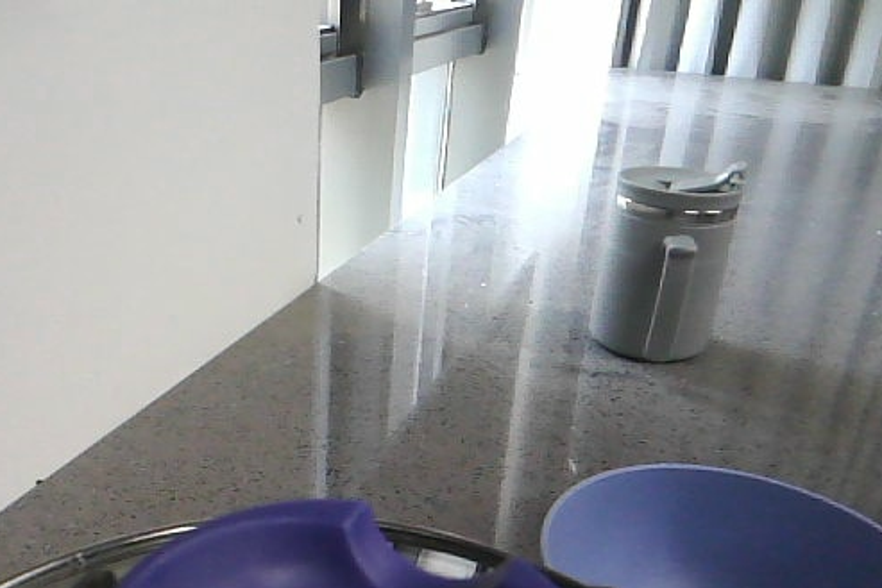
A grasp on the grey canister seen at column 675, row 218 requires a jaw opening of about 7.8 cm.
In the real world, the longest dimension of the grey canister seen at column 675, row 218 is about 14.0 cm.
